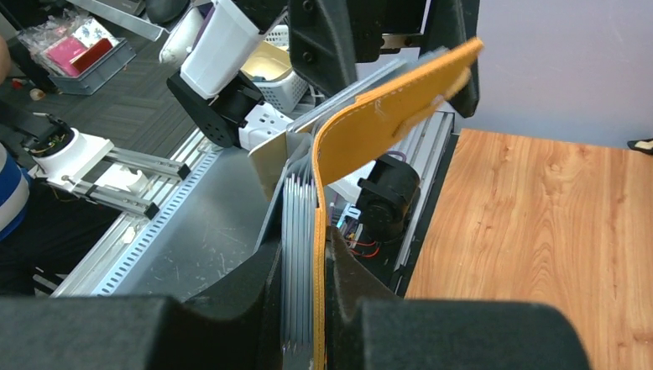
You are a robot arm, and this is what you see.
Operator: Estimate the distance that separates the spot at pixel (x=293, y=201) and the spot at pixel (x=519, y=80).
[A] 21.3 cm
[B] 37.3 cm
[C] 65.1 cm
Robot: C
Operator: Is the camera more than 700 cm away from the spot at pixel (x=27, y=71)?
[A] No
[B] Yes
Robot: A
Operator: Tell me which of the spot at pixel (x=519, y=80) and the spot at pixel (x=240, y=23) sits nearer to the lens.
[A] the spot at pixel (x=240, y=23)
[B] the spot at pixel (x=519, y=80)
Robot: A
Operator: Determine whether the spot at pixel (x=326, y=282) is positioned farther from the camera than the spot at pixel (x=112, y=198).
[A] Yes
[B] No
Robot: B
Operator: the depth at the spot at pixel (x=156, y=286)?
[A] 106.2 cm
[B] 36.4 cm
[C] 62.2 cm
Robot: C
